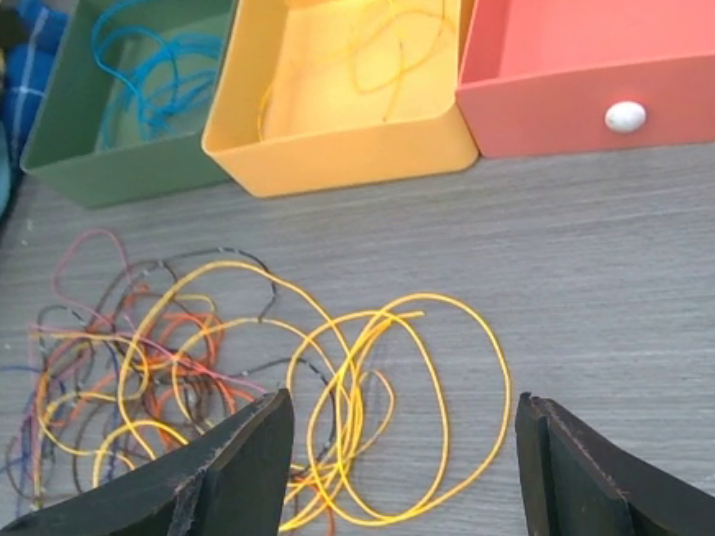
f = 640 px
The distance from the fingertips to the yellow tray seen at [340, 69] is forty-two centimetres.
